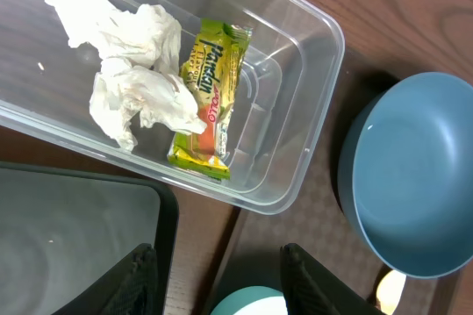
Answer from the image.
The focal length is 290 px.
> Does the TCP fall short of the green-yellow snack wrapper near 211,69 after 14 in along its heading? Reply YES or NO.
NO.
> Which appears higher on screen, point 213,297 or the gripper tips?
The gripper tips.
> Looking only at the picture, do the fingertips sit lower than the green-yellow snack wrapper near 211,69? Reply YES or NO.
YES.
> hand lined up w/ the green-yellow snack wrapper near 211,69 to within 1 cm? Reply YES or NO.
NO.
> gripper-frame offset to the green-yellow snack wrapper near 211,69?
Left 0.1 in / up 1.4 in / forward 6.6 in.
